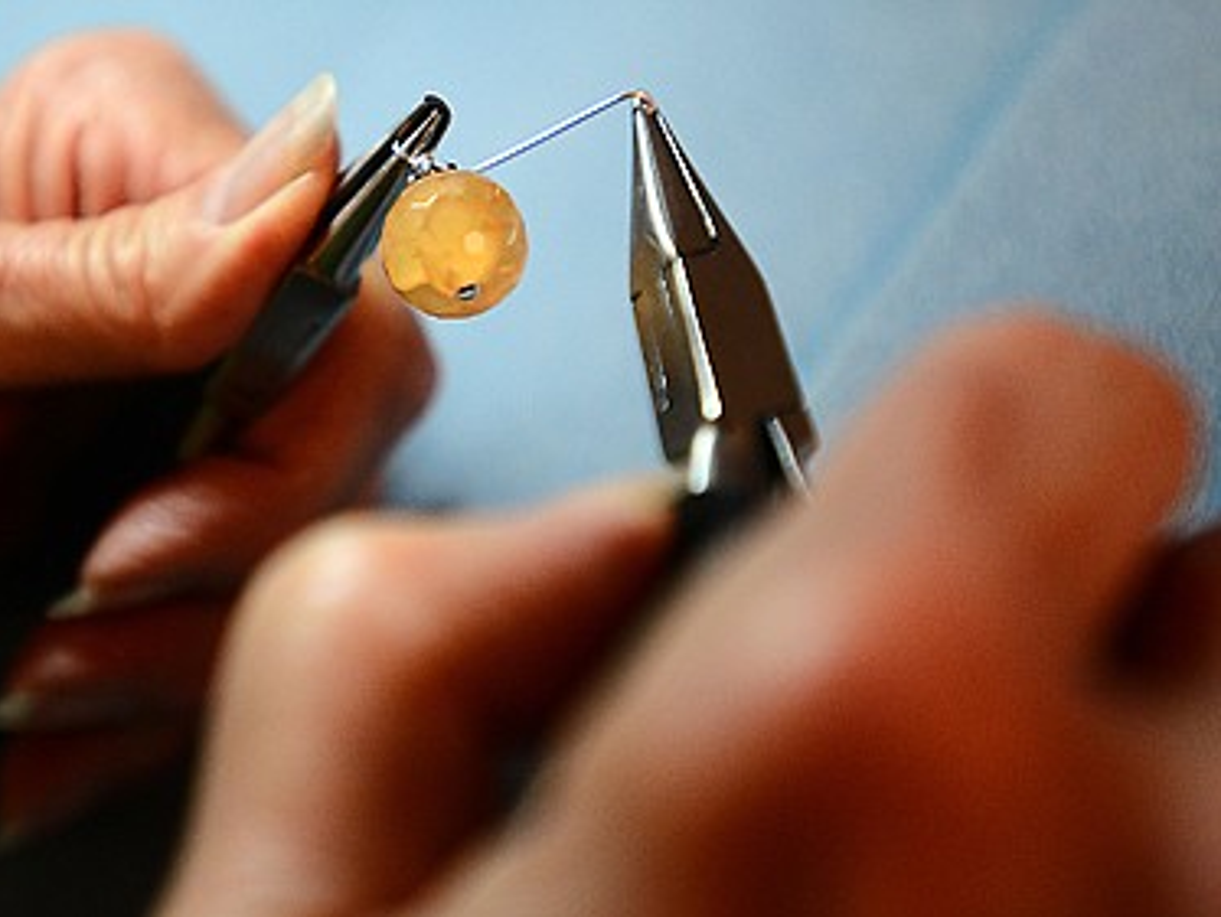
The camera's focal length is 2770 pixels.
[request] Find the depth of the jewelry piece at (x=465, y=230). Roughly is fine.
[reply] 28 centimetres.
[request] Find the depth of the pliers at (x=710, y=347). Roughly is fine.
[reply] 27 centimetres.
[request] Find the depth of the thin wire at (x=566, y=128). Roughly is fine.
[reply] 32 centimetres.
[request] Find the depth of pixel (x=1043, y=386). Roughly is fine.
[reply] 22 centimetres.
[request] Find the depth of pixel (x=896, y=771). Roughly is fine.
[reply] 19 centimetres.
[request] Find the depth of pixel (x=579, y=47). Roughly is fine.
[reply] 36 centimetres.
